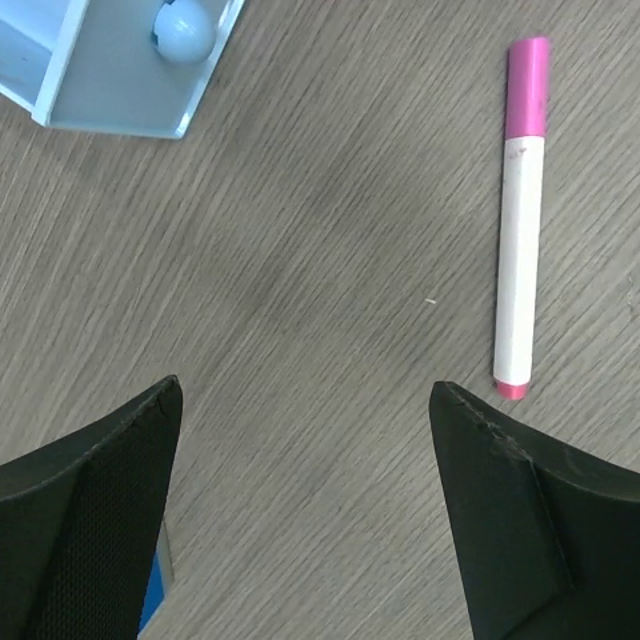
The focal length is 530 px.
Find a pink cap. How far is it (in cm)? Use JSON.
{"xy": [530, 54], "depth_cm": 16.6}
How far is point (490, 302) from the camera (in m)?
0.20
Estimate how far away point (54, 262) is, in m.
0.23
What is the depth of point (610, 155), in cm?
17.6
